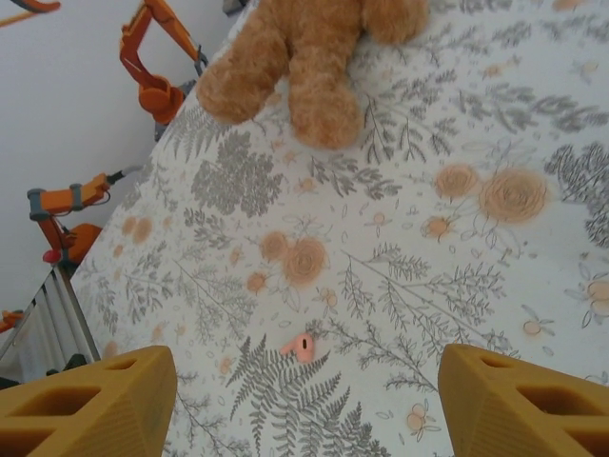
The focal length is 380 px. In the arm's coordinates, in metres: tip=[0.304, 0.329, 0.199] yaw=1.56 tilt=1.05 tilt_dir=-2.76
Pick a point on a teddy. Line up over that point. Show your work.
Teddy: pixel (314, 58)
Going straight down, the gripper lands at: (474, 392)
Error right in the picture ≈ -0.067 m
Error up in the picture ≈ 0.276 m
Picture right, in the arm's axes = (cos(yaw), sin(yaw)) = (cos(1.56), sin(1.56)) = (0.011, 1.000)
Picture up, in the arm's axes = (-sin(yaw), cos(yaw)) = (-1.000, 0.011)
Move = error right * picture right + error up * picture up = -0.067 * (0.011, 1.000) + 0.276 * (-1.000, 0.011) = (-0.277, -0.064) m
Goal = tip + move = (0.304, 0.329) + (-0.277, -0.064) = (0.027, 0.265) m
Length of the move = sqrt((-0.277)^2 + (-0.064)^2) = 0.284 m
Lined up before the move (within 0.02 m)? 0.284 >= 0.02, so no
